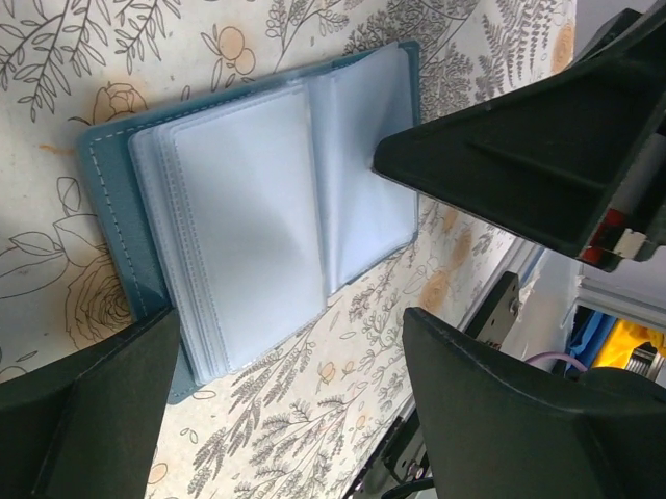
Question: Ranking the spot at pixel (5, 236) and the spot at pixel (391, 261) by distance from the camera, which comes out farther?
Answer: The spot at pixel (391, 261) is further away.

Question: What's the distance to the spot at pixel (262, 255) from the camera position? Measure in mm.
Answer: Depth: 163 mm.

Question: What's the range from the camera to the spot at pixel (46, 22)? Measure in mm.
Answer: Roughly 101 mm.

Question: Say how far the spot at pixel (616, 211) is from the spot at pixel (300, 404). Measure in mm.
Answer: Best guess: 164 mm.

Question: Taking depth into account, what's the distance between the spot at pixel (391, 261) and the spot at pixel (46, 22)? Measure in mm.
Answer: I get 196 mm.

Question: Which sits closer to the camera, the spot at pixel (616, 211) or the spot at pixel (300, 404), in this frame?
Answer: Pretty sure it's the spot at pixel (616, 211).

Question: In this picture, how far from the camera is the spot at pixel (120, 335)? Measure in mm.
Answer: Looks like 110 mm.

